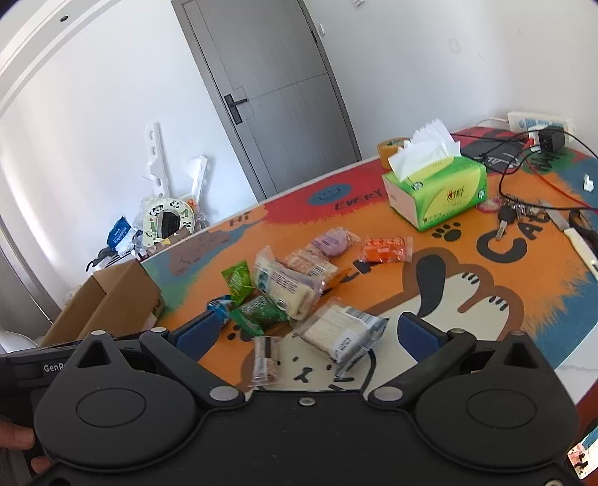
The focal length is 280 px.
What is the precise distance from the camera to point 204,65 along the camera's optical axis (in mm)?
1551

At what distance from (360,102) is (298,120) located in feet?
1.643

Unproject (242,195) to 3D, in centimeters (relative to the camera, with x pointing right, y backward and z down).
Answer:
(-48.5, -204.4, -37.9)

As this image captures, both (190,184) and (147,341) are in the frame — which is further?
(190,184)

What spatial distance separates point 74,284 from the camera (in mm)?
2043

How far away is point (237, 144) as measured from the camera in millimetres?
1866

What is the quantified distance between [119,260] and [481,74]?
7.955ft

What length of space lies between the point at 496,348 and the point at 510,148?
0.608 m

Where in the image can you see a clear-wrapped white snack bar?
[342,331]

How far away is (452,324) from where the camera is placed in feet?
0.742

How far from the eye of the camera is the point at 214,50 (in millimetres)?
1517

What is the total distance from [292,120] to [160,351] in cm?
202.8

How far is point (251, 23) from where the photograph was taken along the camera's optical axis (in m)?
1.473

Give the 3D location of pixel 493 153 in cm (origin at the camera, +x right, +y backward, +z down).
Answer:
(39.6, -47.4, -19.8)

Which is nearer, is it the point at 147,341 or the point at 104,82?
the point at 147,341

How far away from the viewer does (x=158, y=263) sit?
0.611 metres

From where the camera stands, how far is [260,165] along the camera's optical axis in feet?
6.482

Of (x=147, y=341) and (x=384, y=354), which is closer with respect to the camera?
(x=147, y=341)
